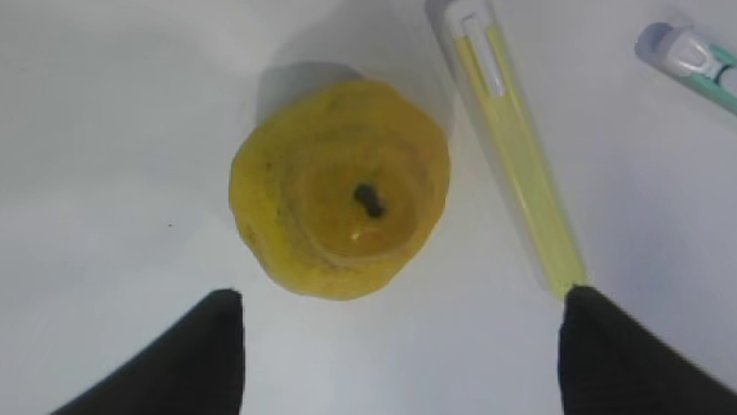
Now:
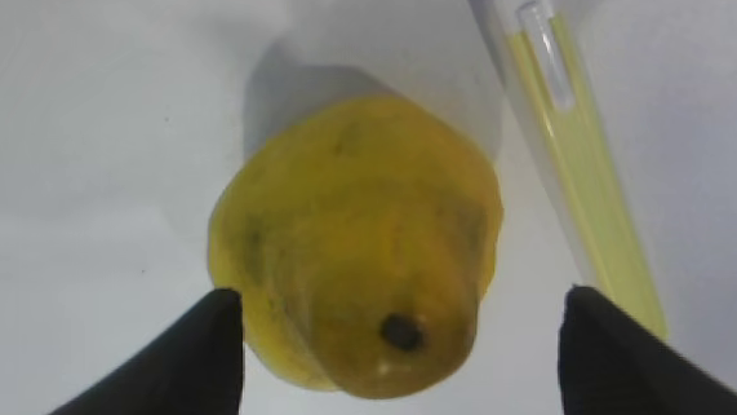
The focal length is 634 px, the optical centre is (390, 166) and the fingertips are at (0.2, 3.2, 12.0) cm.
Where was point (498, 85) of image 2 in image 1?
[452, 83]
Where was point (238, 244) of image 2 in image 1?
[255, 172]
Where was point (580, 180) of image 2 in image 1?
[511, 151]
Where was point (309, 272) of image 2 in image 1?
[307, 174]
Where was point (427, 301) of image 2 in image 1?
[387, 185]
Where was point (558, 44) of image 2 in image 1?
[491, 46]
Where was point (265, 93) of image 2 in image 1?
[274, 82]
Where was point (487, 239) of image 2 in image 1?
[435, 178]
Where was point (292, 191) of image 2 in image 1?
[296, 134]
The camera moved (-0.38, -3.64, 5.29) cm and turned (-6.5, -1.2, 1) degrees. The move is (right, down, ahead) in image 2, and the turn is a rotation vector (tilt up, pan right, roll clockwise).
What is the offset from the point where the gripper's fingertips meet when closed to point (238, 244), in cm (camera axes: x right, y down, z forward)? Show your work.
Same point in image 1: (255, 172)
Lens distortion: small
Corrected for the turn = (255, 172) rotated by (6.5, 1.2, -1) degrees = (268, 102)
Shift in y = 102 - 244 = -142 px
Pixels from centre = 102 - 166 = -64 px
Depth = (focal length * move down - pixels from centre * move ahead) / shift = (634 * (-3.64) - (-64) * 5.29) / (-142) = (-2307.76 - (-338.56)) / (-142) = -1969.2 / (-142) = 13.9 cm
Right of the camera = (x - centre x) * depth / focal length = (238 - 390) * 13.9 / 634 = -3.3 cm
Down from the camera = (y - centre y) * depth / focal length = (244 - 166) * 13.9 / 634 = 1.7 cm
Offset = (right, down, depth) - fingertips = (-3.3, 1.7, 13.9) - (0.2, 3.2, 12.0) = (-3.5, -1.5, 1.9) cm
If I closed now, would that point be between the fingertips? no
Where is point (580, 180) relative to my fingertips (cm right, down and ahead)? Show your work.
Same point in image 1: (511, 151)
Lens distortion: small
Corrected for the turn = (511, 151) rotated by (6.5, 1.2, -1) degrees = (525, 76)
Shift in y = 76 - 180 = -104 px
Pixels from centre = 76 - 166 = -90 px
Depth = (focal length * move down - pixels from centre * move ahead) / shift = (634 * (-3.64) - (-90) * 5.29) / (-104) = (-2307.76 - (-476.1)) / (-104) = -1831.66 / (-104) = 17.6 cm
Right of the camera = (x - centre x) * depth / focal length = (580 - 390) * 17.6 / 634 = 5.3 cm
Down from the camera = (y - centre y) * depth / focal length = (180 - 166) * 17.6 / 634 = 0.4 cm
Offset = (right, down, depth) - fingertips = (5.3, 0.4, 17.6) - (0.2, 3.2, 12.0) = (5.1, -2.8, 5.6) cm
If I closed now, would that point be between the fingertips? no
